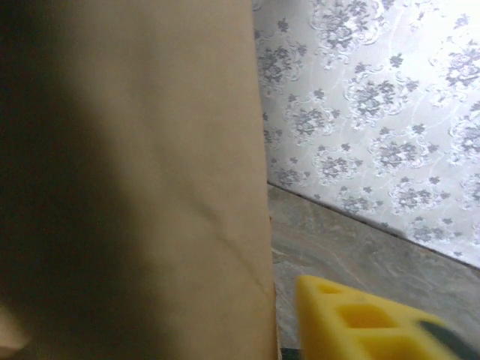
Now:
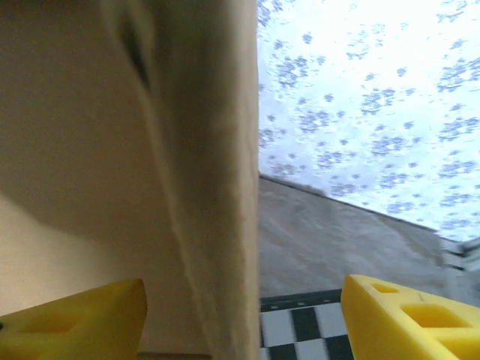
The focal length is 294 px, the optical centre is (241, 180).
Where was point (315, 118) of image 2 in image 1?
[399, 151]
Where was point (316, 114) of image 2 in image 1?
[400, 146]
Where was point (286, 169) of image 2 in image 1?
[360, 203]
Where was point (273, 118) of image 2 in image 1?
[348, 148]
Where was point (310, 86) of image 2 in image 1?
[395, 115]
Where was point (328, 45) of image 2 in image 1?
[423, 68]
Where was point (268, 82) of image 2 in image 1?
[344, 108]
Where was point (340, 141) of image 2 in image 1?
[430, 179]
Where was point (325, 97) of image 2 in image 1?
[414, 127]
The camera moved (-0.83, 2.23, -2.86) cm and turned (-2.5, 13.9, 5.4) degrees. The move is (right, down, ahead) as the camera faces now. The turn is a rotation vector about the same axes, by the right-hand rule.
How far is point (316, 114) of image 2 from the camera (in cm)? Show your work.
In image 1: (400, 146)
Lens distortion: small
Corrected for the turn = (400, 146) rotated by (2.5, -13.9, -5.4) degrees = (314, 126)
Disparity in y = 126 - 114 = 12 px
Pixels from centre = 126 - 180 = -54 px
Depth = (focal length × move down - pixels from centre × move ahead) / disparity = (294 × 2.23 - (-54) × (-2.86)) / 12 = (655.62 - 154.44) / 12 = 501.18 / 12 = 41.8 cm
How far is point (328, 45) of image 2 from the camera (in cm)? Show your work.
In image 1: (423, 68)
Lens distortion: small
Corrected for the turn = (423, 68) rotated by (2.5, -13.9, -5.4) degrees = (328, 54)
Disparity in y = 54 - 45 = 9 px, too small to triangulate
Estimated depth ≈ 32.7 cm
